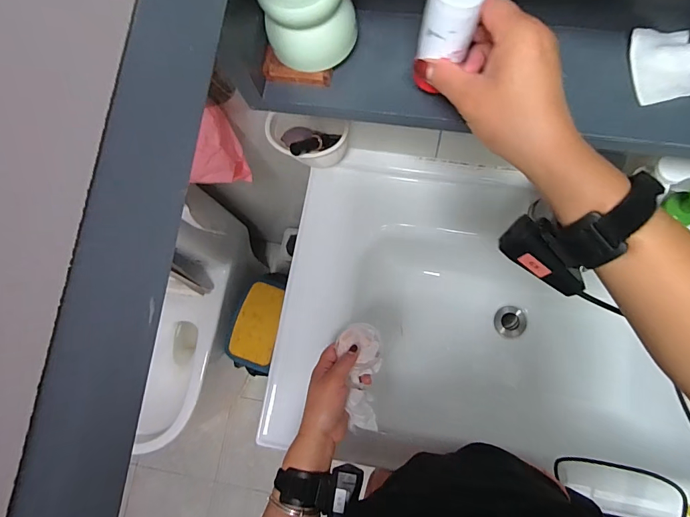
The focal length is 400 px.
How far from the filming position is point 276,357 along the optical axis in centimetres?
64.8

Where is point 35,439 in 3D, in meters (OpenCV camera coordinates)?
(-0.104, 0.062, 0.138)

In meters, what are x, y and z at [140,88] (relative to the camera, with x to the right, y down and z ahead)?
(-0.084, -0.069, 0.173)

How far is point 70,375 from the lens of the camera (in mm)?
151

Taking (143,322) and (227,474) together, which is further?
(227,474)

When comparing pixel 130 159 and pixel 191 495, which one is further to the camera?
pixel 191 495

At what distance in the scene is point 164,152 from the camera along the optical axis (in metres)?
0.192

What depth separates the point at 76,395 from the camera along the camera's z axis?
0.155m

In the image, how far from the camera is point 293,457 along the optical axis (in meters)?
0.459

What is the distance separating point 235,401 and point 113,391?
145.8cm

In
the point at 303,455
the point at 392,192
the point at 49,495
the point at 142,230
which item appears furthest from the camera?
the point at 392,192

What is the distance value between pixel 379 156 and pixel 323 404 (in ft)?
1.395

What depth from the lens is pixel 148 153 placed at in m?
0.181

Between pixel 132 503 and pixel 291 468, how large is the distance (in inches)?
61.81

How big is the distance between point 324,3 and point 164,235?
0.716 feet

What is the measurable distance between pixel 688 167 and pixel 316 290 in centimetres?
54.3

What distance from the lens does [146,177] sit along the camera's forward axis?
182 millimetres

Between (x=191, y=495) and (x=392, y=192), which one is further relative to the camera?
(x=191, y=495)

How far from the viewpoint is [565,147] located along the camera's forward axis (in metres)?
0.251

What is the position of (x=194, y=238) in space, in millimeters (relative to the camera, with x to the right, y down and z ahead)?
(-402, -52, 1107)

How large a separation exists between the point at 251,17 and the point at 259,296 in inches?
36.18

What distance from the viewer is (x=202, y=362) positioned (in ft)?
3.724

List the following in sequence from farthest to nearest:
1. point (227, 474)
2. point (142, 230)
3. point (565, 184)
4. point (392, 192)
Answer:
1. point (227, 474)
2. point (392, 192)
3. point (565, 184)
4. point (142, 230)
